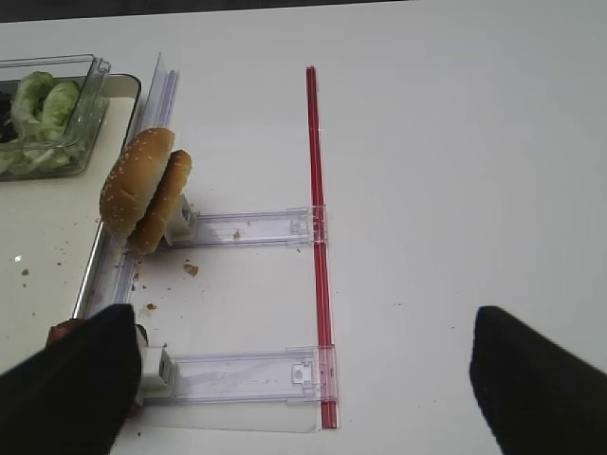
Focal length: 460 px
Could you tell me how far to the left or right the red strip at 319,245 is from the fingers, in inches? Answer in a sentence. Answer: Lining my fingers up with the red strip at 319,245 takes a sideways move of 0.5 inches to the right.
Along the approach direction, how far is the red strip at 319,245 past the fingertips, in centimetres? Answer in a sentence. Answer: Along the gripper's pointing direction, the red strip at 319,245 lies ahead of the fingertips by 24.5 centimetres.
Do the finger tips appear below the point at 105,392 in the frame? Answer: No.
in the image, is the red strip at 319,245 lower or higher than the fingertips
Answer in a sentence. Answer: The red strip at 319,245 is higher in the image.
